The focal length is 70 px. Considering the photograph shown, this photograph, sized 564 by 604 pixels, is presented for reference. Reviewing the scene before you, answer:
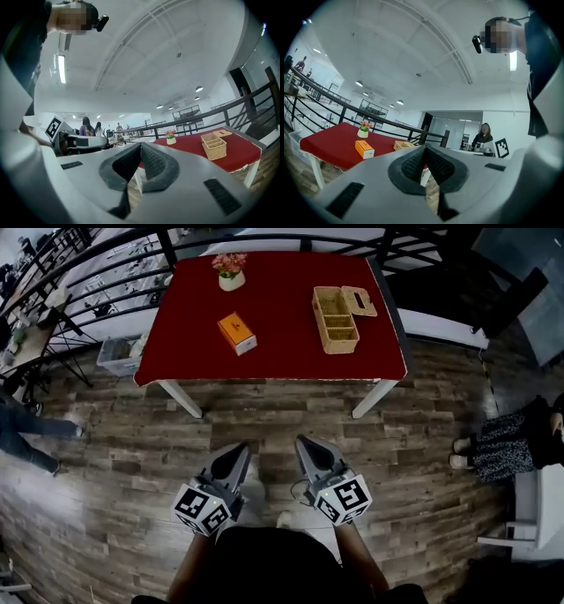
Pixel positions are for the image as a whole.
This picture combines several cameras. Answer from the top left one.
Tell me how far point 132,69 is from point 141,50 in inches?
41.13

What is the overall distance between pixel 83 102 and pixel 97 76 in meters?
1.709

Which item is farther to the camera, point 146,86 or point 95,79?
point 146,86

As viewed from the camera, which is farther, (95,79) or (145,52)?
(95,79)

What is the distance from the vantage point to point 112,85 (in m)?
3.691

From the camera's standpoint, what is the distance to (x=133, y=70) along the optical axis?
2973 mm

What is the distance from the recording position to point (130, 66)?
2.709 meters

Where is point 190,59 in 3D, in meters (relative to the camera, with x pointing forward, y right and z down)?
(2.518, 2.729, -2.722)

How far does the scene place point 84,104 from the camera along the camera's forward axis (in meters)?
3.019

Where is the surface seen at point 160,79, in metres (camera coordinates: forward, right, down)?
(4.056, 1.372, -2.063)

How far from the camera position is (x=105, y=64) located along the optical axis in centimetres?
203.5

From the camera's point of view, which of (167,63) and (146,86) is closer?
(167,63)

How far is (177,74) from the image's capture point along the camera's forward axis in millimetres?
3677

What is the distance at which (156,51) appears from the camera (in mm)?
2064

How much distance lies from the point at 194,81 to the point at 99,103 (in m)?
7.272

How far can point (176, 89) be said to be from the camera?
17.536 feet

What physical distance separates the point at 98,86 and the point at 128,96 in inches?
91.34
